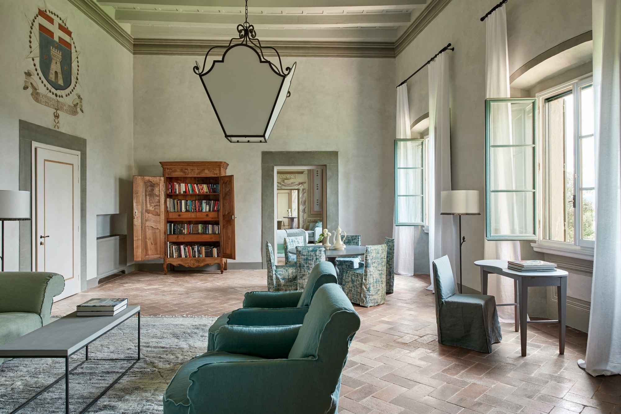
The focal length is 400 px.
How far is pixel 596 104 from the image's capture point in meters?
3.27

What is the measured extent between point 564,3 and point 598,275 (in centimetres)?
262

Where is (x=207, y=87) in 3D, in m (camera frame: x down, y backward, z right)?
(-0.66, -2.21, -0.57)

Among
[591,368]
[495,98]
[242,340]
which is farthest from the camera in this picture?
[495,98]

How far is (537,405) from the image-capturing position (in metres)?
2.59

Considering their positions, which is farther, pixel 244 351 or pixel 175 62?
pixel 175 62

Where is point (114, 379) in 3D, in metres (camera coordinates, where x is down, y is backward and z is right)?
(1.30, -3.02, -1.47)

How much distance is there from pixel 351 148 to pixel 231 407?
7.32 metres

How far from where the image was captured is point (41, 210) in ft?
18.1

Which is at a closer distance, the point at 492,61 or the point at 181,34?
the point at 492,61

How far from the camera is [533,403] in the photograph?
262 cm

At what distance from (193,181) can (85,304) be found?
5.60m

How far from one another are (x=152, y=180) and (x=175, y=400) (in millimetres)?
6743

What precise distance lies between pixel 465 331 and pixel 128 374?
2.89 metres

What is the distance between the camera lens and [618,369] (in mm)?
2967

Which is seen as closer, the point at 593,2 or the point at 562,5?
the point at 593,2

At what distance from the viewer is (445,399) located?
106 inches

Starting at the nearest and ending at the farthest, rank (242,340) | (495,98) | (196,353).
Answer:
(242,340) < (196,353) < (495,98)

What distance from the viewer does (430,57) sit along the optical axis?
6.81 meters

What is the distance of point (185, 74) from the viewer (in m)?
8.47

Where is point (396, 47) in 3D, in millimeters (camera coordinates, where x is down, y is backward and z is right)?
(-3343, -8414, 1812)

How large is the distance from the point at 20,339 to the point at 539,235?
16.7 ft

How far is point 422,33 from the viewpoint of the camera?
718 centimetres
